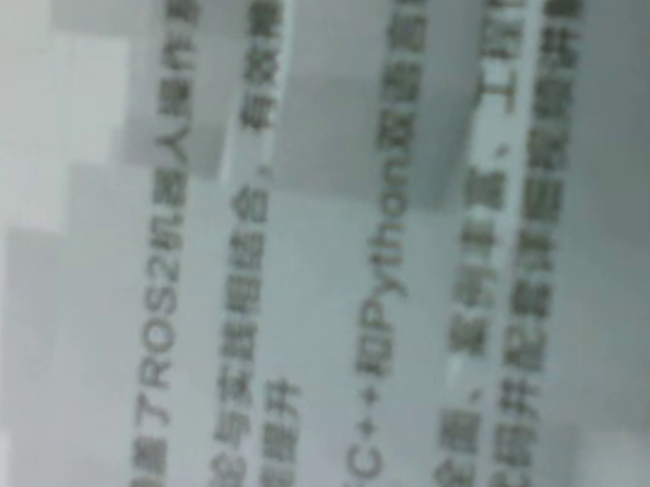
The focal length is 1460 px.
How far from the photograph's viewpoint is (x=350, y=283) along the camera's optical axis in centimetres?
12.1

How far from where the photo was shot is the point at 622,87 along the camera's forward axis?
0.361ft

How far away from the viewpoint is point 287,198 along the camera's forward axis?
0.122m

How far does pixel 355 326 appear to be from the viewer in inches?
4.77

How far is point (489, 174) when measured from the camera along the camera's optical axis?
115mm

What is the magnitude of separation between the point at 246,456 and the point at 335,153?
2.8cm

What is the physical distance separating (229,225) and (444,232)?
19 millimetres

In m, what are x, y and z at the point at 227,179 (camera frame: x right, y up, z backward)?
(-0.008, 0.005, -0.124)

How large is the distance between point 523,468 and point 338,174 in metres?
0.028

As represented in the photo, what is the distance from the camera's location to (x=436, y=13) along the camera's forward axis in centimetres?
11.5

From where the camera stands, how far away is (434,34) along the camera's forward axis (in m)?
0.116

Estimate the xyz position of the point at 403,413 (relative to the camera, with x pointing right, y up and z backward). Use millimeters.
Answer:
(6, -14, -120)

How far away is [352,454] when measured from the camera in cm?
12.3

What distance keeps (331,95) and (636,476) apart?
0.129ft

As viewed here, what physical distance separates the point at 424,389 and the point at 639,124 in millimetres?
28

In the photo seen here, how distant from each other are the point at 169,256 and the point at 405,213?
22 mm

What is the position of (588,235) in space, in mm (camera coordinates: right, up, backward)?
(20, 1, -112)

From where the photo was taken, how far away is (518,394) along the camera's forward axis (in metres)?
0.116
